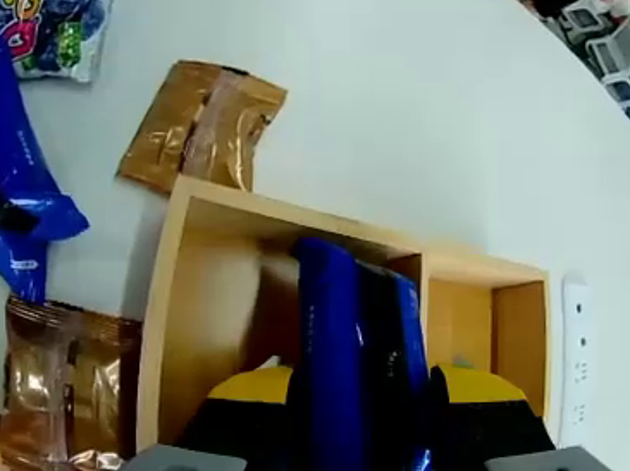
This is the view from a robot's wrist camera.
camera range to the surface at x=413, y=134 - 8.9 inches
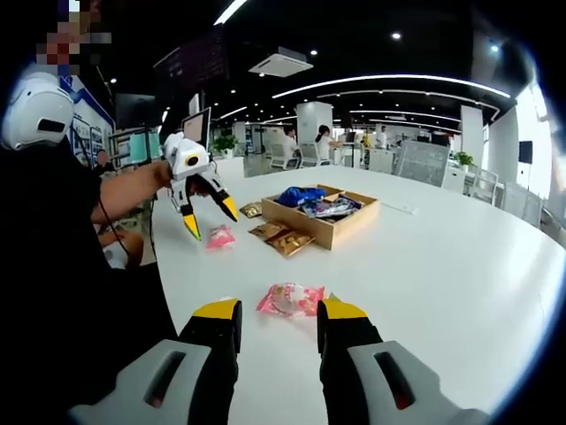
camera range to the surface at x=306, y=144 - 124.3 inches
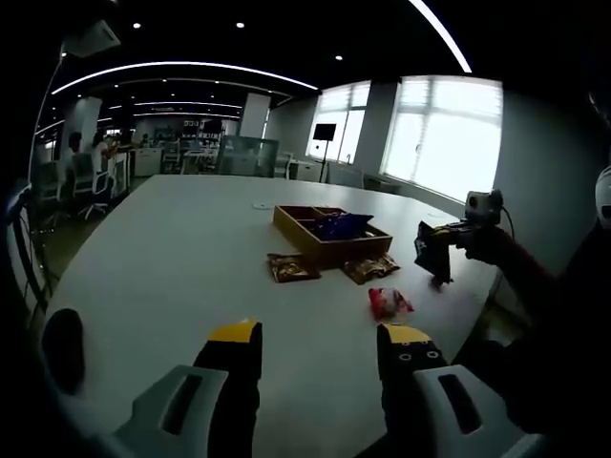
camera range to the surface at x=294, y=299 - 9.9 inches
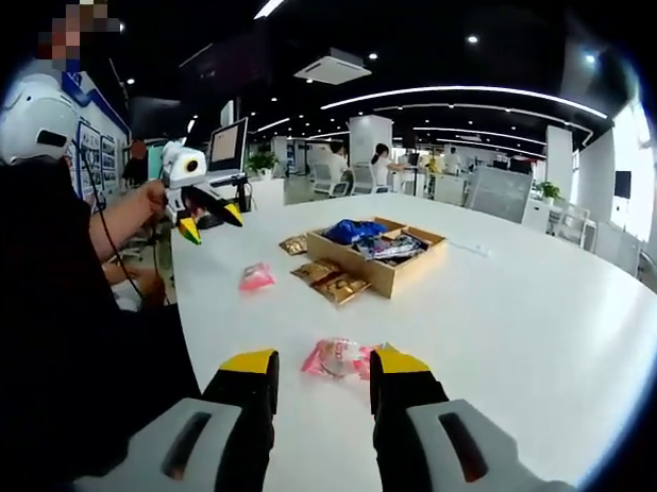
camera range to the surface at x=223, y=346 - 8.1 inches
